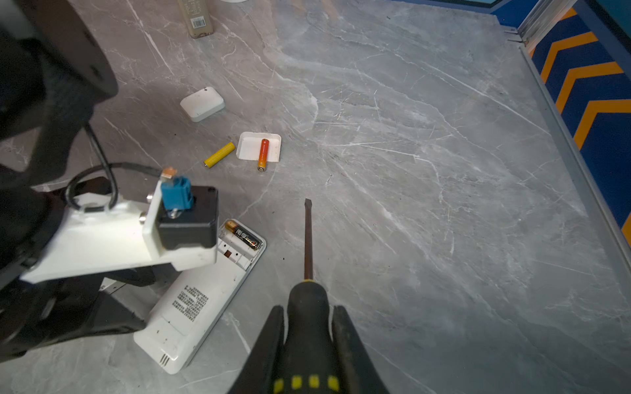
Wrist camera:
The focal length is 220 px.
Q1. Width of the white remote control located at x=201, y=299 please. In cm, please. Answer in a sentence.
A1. From the image, the width of the white remote control located at x=201, y=299 is estimated at 5.7cm.

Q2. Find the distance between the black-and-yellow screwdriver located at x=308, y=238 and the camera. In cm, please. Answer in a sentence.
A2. The distance from the camera to the black-and-yellow screwdriver located at x=308, y=238 is 14.8cm.

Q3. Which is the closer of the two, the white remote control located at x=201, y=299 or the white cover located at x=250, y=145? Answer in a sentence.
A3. Looking at the white remote control located at x=201, y=299 and the white cover located at x=250, y=145, what sits nearer the lens is the white remote control.

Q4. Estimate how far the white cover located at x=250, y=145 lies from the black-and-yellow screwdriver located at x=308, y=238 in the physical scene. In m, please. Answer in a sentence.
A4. The direct distance between the black-and-yellow screwdriver located at x=308, y=238 and the white cover located at x=250, y=145 works out to 0.196m.

